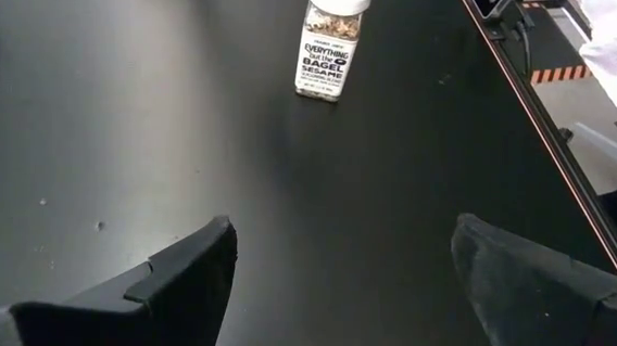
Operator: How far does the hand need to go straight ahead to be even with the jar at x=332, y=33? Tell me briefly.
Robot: 17.9 centimeters forward.
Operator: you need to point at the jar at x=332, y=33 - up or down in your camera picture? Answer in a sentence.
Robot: Move up in the image.
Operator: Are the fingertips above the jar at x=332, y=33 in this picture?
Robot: No.
